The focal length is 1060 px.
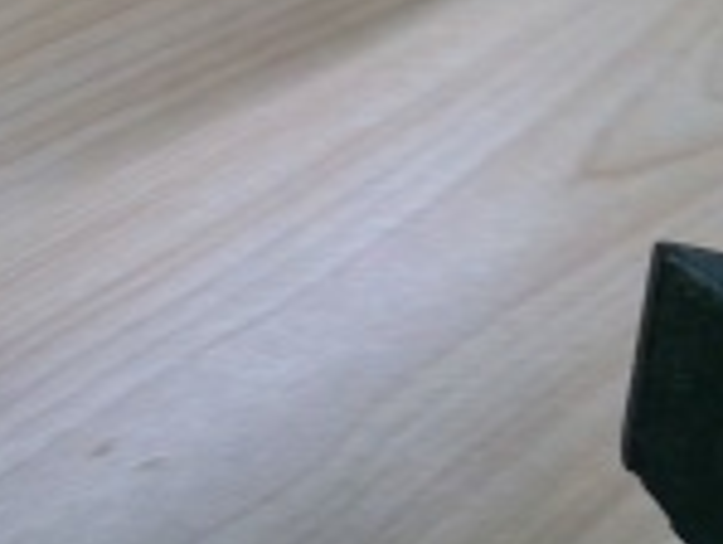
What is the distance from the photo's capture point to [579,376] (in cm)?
15.1

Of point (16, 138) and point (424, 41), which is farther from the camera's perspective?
point (424, 41)

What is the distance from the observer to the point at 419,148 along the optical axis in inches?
6.78

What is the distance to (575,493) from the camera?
5.51 inches

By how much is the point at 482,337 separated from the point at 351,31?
65mm

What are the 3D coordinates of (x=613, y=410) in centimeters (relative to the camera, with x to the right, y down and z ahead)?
(3.2, 1.8, 14.8)

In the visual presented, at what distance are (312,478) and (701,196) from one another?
0.080m

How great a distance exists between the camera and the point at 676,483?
0.091 m

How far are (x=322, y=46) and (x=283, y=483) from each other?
83 millimetres

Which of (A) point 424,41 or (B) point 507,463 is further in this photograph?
(A) point 424,41

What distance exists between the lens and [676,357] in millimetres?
90

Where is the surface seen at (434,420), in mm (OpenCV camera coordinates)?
(9, 19, 143)

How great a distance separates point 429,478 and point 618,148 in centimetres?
7.0

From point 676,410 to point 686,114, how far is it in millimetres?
107

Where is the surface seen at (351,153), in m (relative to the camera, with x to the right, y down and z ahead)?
(-0.002, -0.019, 0.169)

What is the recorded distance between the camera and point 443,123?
17.7 cm

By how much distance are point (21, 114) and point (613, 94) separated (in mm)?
98

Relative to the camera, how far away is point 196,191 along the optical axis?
160 millimetres

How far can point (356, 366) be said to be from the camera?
0.145 meters

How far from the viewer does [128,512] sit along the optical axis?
127 mm

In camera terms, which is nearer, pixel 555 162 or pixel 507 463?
pixel 507 463
